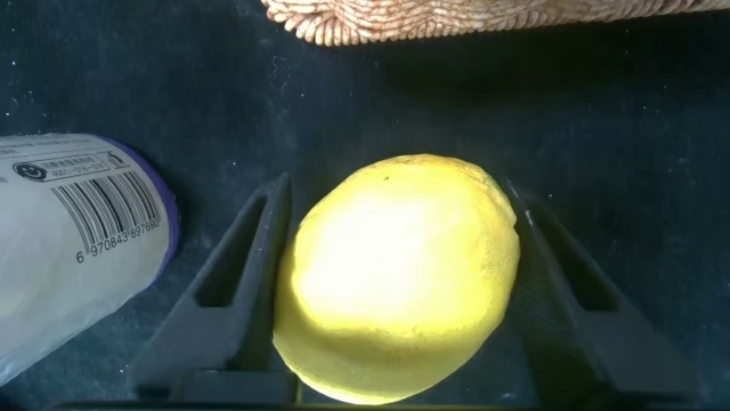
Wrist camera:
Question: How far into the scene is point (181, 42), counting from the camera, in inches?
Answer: 4.9 inches

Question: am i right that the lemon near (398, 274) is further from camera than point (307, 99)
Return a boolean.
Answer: false

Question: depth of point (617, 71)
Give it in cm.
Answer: 11.7 centimetres

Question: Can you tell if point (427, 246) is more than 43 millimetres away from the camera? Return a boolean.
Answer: true

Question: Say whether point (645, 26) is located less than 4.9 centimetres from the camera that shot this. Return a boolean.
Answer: false

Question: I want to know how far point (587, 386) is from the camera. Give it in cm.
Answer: 6.9 centimetres

